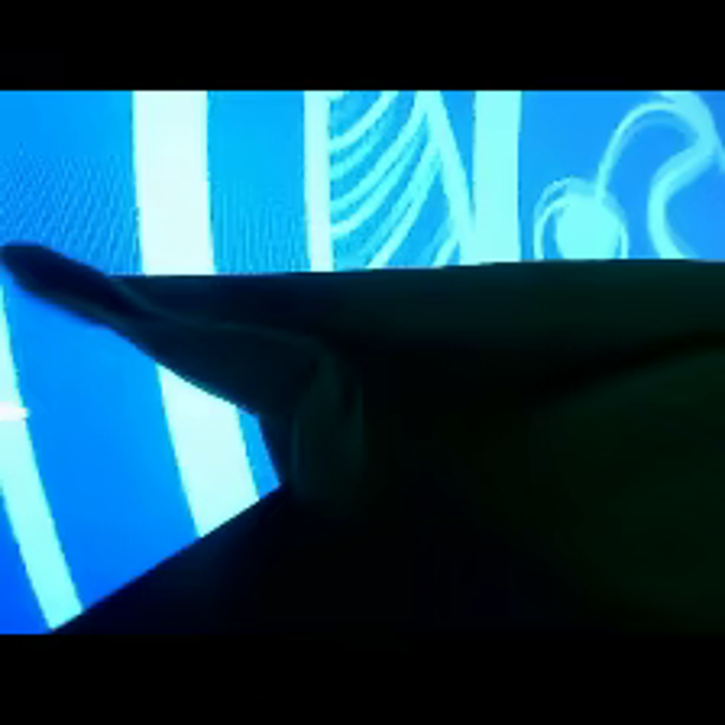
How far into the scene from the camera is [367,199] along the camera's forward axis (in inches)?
9.64

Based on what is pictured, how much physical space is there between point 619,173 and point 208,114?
0.144m

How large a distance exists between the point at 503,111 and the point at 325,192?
0.068 m

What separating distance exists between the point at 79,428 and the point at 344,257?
95mm

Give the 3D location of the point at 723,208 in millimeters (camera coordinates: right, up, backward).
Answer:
(143, 62, -289)

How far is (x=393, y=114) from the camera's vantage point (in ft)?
0.801

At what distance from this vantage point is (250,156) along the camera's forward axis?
0.760 ft

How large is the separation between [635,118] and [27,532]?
0.792 feet

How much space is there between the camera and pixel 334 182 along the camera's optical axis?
0.790ft

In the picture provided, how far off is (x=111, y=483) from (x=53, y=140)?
9.9 cm

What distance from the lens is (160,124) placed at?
222 mm

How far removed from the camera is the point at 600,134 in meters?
0.269

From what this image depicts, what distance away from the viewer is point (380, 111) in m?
0.243

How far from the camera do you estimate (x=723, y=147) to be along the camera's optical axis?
0.935 feet

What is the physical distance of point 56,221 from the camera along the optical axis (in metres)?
0.216

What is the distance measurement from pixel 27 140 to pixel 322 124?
0.278ft

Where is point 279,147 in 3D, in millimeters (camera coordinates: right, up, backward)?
(-18, 69, -234)

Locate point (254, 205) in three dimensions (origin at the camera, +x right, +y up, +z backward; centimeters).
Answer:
(-2.5, 5.1, -23.4)
